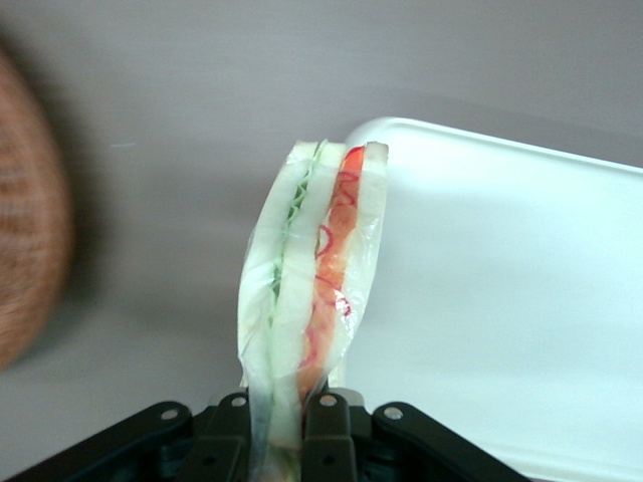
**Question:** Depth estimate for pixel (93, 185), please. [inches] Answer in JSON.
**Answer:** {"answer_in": 10.9}

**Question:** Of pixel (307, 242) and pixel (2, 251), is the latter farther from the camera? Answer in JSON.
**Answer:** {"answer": true}

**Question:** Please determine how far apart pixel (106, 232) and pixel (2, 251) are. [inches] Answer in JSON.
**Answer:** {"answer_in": 2.4}

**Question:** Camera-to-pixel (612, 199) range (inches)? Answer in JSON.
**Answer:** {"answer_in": 10.8}

